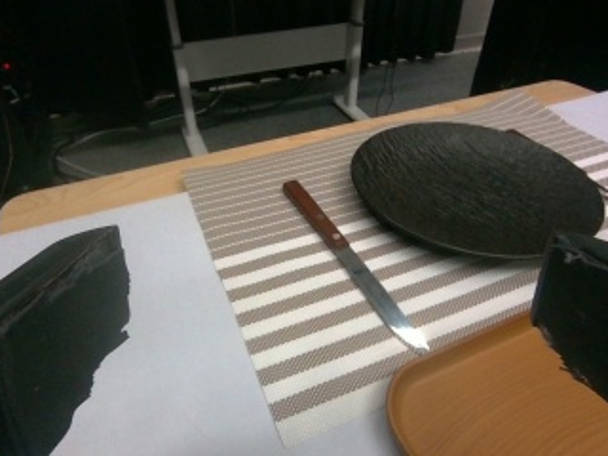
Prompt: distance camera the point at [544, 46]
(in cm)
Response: 112 centimetres

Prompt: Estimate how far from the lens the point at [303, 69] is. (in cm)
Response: 222 centimetres

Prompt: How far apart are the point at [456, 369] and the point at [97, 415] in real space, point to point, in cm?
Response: 21 centimetres

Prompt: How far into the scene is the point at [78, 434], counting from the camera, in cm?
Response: 21 centimetres

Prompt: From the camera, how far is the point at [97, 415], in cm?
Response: 22 centimetres

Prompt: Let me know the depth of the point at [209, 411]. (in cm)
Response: 23 centimetres

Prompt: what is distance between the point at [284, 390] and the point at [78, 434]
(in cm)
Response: 11 centimetres

